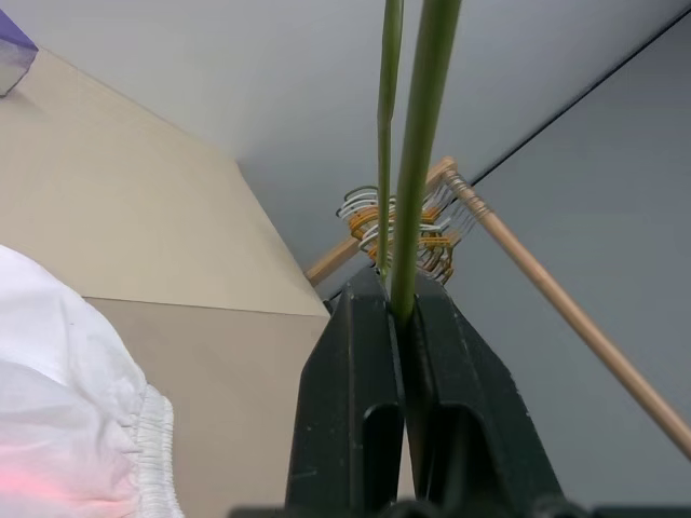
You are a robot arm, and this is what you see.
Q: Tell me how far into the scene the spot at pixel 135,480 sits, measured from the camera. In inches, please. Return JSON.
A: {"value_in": 9.3}
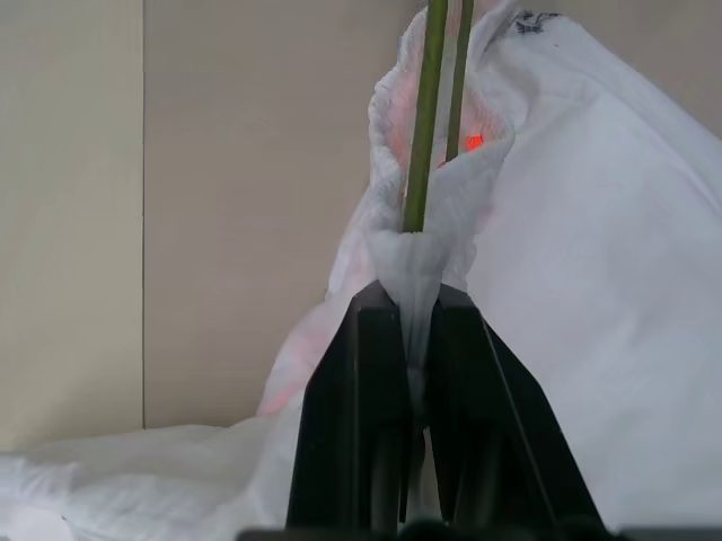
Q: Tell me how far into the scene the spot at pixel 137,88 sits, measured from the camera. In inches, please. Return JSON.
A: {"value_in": 12.9}
